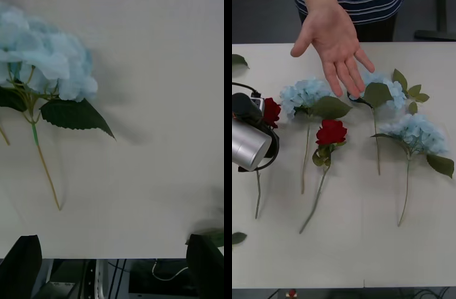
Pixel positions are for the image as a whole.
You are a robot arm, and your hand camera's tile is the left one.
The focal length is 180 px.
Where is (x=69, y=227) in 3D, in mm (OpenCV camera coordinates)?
(-75, 145, 342)

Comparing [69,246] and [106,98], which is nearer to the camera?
[106,98]

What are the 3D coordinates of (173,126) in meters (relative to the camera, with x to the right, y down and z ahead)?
(0.081, -0.031, 0.234)

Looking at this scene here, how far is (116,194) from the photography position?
29.3cm

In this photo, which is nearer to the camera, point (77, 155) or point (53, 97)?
point (53, 97)

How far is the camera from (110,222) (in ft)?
1.052

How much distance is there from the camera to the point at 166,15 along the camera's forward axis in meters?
0.188

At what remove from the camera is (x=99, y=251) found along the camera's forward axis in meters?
0.356

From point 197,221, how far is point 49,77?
293 mm

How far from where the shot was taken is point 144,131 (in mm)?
243

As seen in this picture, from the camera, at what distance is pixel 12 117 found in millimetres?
266

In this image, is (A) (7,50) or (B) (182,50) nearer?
(A) (7,50)

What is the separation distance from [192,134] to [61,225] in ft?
0.915

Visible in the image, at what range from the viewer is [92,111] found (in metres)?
0.196

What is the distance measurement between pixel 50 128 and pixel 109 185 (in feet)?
0.406

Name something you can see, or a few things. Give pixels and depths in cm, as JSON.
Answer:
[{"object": "blue flower", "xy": [42, 56], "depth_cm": 15.7}]

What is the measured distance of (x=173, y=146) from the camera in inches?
9.64

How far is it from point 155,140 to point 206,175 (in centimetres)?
8.8
